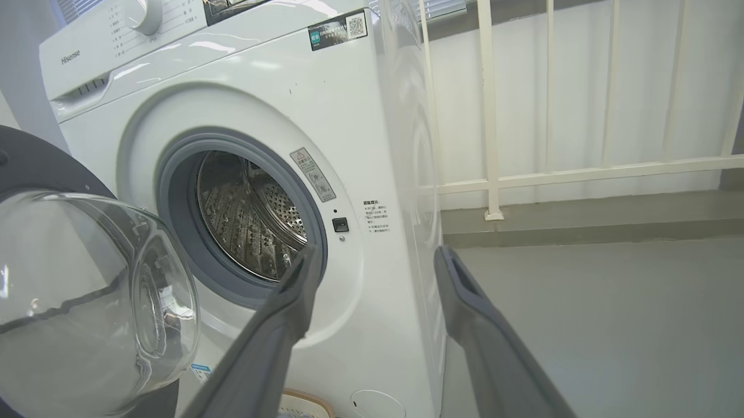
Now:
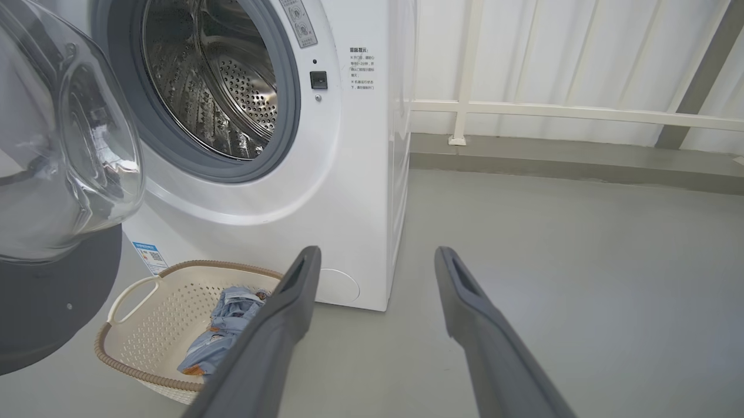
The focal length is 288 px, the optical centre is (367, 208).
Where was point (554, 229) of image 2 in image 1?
[621, 309]
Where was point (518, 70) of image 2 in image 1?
[544, 140]
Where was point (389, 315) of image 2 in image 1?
out of view
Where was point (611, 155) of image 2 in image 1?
[670, 210]
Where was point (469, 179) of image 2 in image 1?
[515, 254]
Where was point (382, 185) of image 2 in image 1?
[412, 313]
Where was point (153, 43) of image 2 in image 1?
[204, 197]
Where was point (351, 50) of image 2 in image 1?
[364, 203]
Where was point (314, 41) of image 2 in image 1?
[333, 196]
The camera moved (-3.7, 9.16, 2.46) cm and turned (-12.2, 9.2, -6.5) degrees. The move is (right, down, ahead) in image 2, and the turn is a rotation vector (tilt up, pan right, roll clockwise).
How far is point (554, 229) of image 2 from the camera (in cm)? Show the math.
In image 1: (621, 309)
Lens distortion: too large to triangulate
Depth ≈ 77.7 cm
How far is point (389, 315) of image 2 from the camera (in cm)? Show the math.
In image 1: out of view, so can't triangulate
Depth ≈ 57.1 cm
